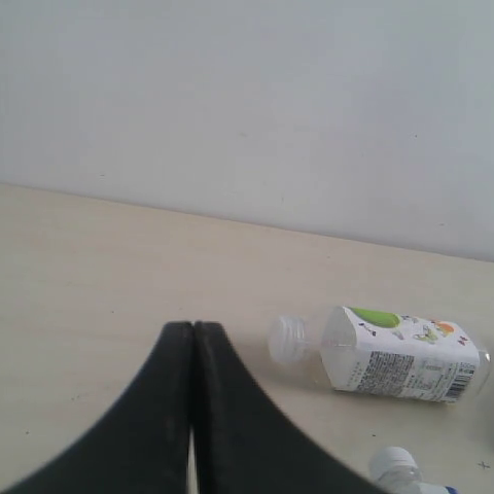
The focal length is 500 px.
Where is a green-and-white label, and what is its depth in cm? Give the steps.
Location: (401, 355)
Edge pixels: (402, 396), (414, 317)
Size in pixels = sqrt((414 - 402)^2 + (396 - 317)^2) = 80 px
True size: about 6.9 cm
Depth = focal length * true size / size in pixels = 500 * 6.9 / 80 = 43.1 cm
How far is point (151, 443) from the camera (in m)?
0.069
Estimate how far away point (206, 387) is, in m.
0.088
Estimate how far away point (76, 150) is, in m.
0.660
